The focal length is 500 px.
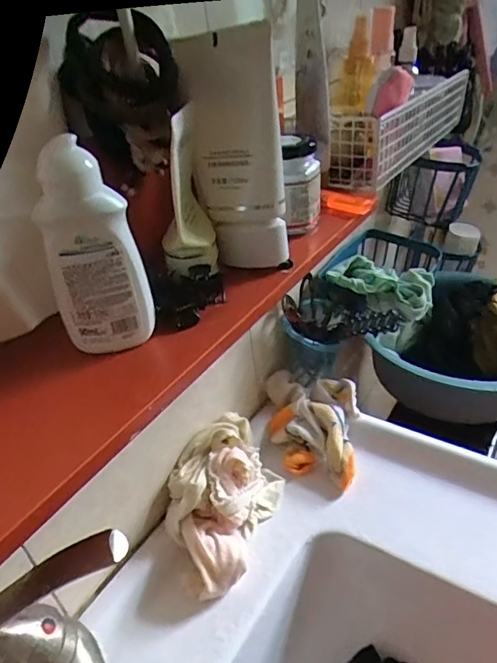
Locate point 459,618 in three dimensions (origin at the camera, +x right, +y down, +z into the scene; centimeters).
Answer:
(18.7, 25.5, 44.4)

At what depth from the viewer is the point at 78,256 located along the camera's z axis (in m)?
0.257

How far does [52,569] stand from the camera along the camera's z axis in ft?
0.884

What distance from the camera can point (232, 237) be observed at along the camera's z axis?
35.1 cm

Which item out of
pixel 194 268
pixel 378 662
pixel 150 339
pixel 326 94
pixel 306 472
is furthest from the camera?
pixel 306 472

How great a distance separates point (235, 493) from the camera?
47.2 centimetres

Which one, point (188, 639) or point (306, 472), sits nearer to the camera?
point (188, 639)

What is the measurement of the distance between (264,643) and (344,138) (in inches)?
19.65

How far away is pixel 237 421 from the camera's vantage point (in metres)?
0.535

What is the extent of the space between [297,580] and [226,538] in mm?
98

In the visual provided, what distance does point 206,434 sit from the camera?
0.508 m

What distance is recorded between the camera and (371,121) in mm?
449

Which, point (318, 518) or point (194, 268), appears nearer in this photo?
point (194, 268)

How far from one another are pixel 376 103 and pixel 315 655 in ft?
1.797

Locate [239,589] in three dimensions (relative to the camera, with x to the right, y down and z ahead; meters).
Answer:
(-0.009, 0.239, 0.462)

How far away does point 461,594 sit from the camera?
1.456 ft

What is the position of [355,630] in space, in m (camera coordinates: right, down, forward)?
(0.104, 0.289, 0.483)

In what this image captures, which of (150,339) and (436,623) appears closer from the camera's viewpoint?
(150,339)

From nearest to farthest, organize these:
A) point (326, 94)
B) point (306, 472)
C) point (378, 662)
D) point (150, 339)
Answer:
point (150, 339)
point (326, 94)
point (378, 662)
point (306, 472)

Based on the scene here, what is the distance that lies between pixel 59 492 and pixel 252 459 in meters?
0.288

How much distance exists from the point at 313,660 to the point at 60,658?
29.2cm

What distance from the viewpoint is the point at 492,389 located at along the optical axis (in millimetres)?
634

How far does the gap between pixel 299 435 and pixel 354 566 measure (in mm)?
145
